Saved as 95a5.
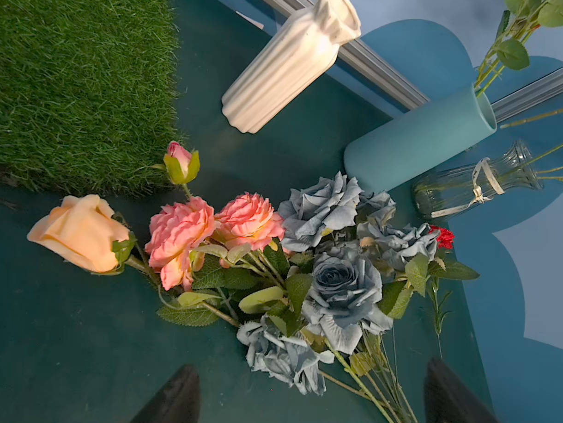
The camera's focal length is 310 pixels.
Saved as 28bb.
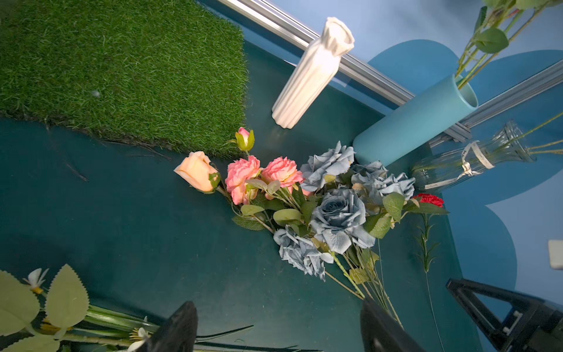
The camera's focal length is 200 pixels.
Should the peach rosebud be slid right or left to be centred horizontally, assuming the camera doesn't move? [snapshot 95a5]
right
